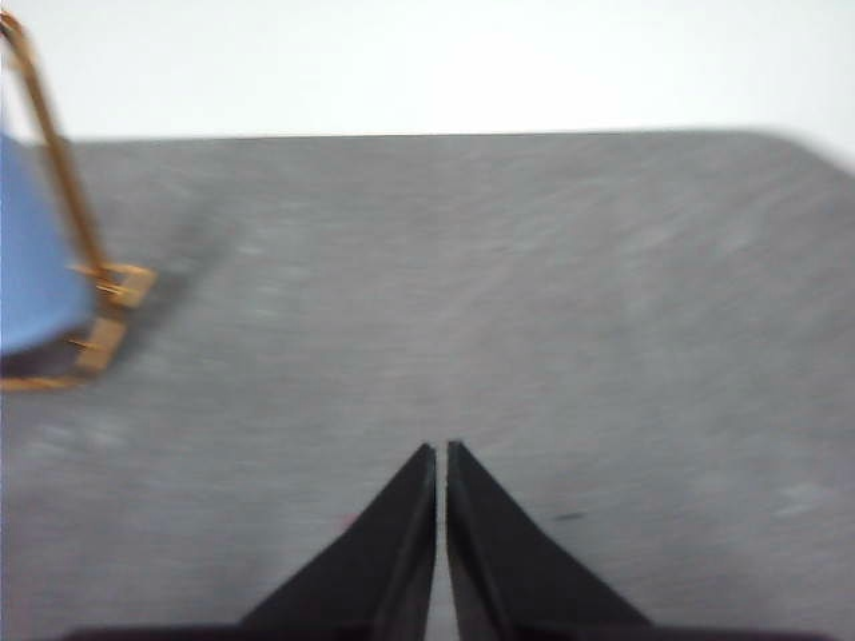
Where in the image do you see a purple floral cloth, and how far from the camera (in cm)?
I don't see any purple floral cloth in this image.
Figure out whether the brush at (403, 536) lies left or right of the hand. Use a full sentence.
I don't see the brush anywhere in the frame.
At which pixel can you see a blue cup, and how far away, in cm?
(28, 254), 28 cm
